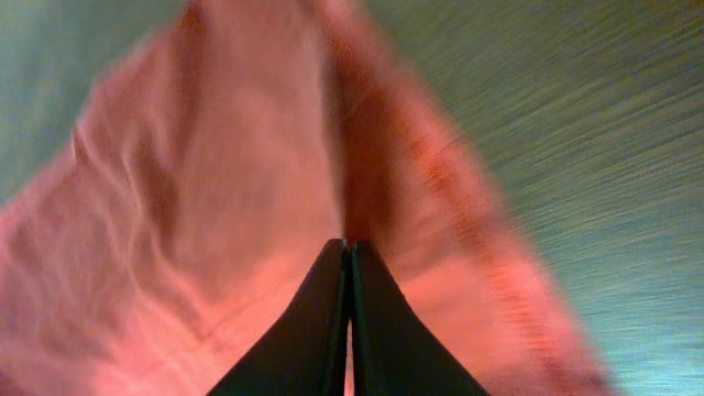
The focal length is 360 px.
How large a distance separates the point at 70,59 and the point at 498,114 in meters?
0.255

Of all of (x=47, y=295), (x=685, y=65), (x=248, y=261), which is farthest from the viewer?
(x=47, y=295)

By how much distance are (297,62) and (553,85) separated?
4.27 inches

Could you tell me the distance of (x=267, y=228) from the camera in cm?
17.3

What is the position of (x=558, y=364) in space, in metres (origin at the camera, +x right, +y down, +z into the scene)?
(0.077, 0.062, 0.131)

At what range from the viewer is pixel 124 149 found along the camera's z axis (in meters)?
0.207

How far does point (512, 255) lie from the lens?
0.136 meters

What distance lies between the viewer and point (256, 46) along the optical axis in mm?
175

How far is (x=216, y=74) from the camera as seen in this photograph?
184 millimetres

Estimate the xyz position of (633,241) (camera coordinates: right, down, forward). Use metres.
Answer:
(0.099, 0.016, 0.123)

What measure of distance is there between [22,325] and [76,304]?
54 millimetres

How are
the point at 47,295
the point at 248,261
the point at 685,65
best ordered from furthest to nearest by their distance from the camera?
the point at 47,295 → the point at 248,261 → the point at 685,65

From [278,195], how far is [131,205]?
0.315ft

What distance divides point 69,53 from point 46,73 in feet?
0.078

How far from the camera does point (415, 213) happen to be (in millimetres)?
149

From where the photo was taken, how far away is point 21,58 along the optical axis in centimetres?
23.8

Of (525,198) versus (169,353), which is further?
(169,353)

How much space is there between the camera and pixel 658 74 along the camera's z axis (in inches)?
4.80

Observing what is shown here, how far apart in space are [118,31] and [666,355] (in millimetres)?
301

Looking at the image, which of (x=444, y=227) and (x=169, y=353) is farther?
(x=169, y=353)

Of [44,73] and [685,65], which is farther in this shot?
[44,73]

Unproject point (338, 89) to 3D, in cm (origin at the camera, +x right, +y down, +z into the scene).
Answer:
(-0.5, -4.8, 16.0)

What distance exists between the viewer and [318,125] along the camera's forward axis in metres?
0.163
